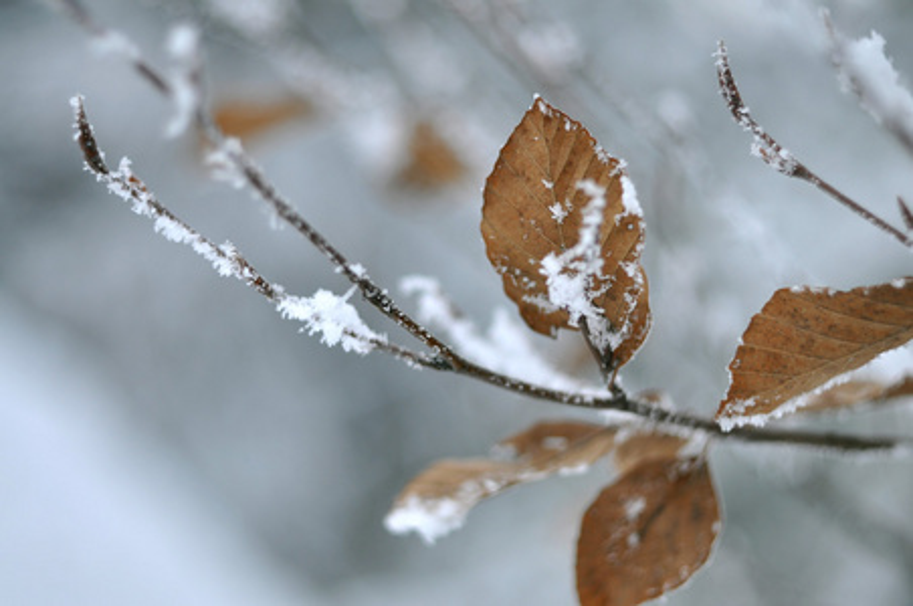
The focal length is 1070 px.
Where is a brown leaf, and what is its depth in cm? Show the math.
Location: (564, 235)
Endpoints: (526, 114), (615, 368)
Size in the image = √((615 - 526)² + (368 - 114)²) = 269 px
Real size ≈ 5.1 cm
Depth = focal length · real size / size in the image = 1070 · 5.1 / 269 = 20.3 cm
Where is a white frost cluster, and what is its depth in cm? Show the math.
Location: (332, 320)
Endpoints: (281, 297), (384, 342)
Size in the image = √((384 - 281)² + (342 - 297)²) = 112 px
Real size ≈ 2.1 cm
Depth = focal length · real size / size in the image = 1070 · 2.1 / 112 = 20.1 cm
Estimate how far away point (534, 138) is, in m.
0.20
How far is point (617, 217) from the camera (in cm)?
19.8
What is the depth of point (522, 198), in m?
0.20
